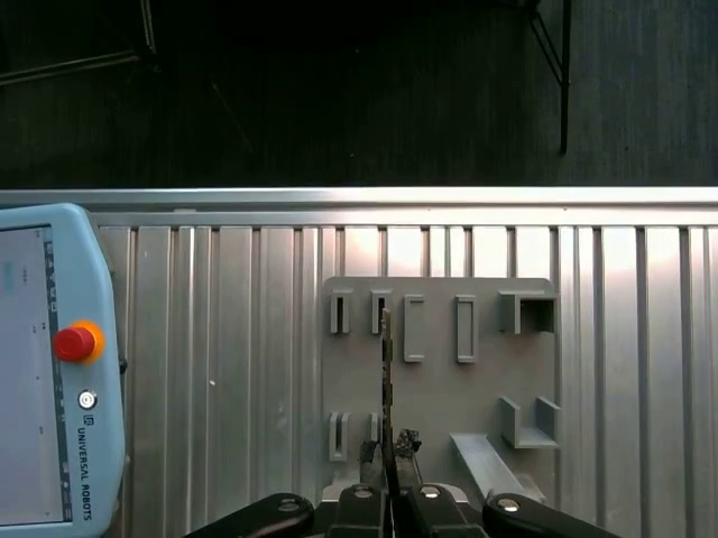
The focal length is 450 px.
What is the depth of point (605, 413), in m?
0.402
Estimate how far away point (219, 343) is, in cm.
41.6
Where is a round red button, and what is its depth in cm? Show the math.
Pixel: (73, 342)
Endpoints: (74, 327), (74, 361)
Apparent size = 361 - 327 = 34 px
Physical size: about 2.8 cm
Depth = focal length * physical size / apparent size = 450 * 2.8 / 34 = 37.1 cm
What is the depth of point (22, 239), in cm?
38.8
